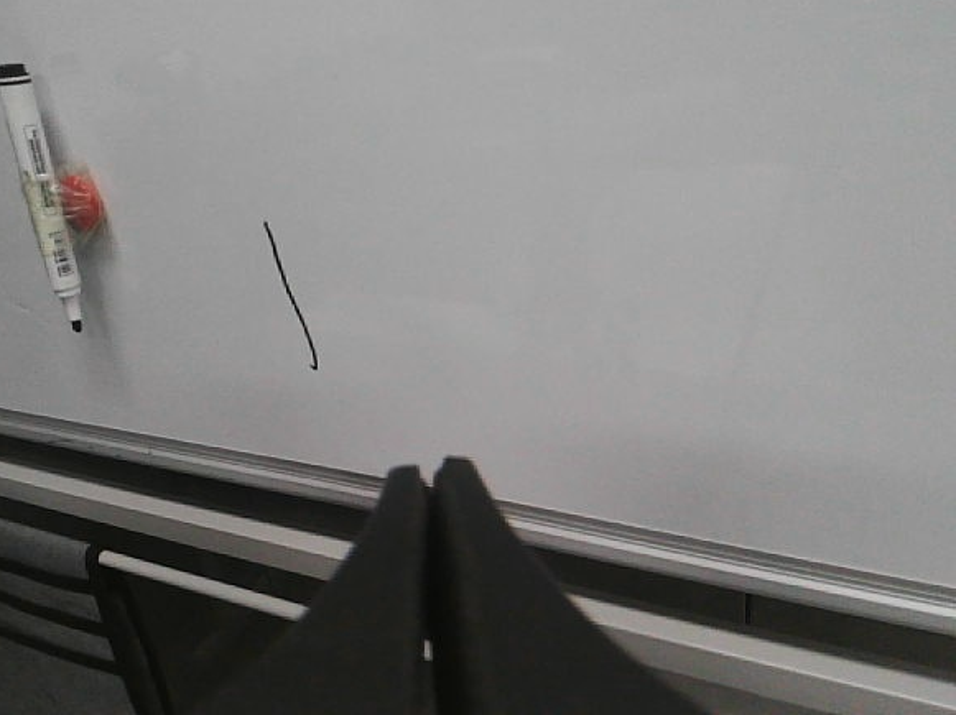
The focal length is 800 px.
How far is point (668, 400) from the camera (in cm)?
32.0
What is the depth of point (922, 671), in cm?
32.7
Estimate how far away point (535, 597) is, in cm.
7.8
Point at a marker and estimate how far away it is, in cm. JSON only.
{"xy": [40, 188], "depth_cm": 39.8}
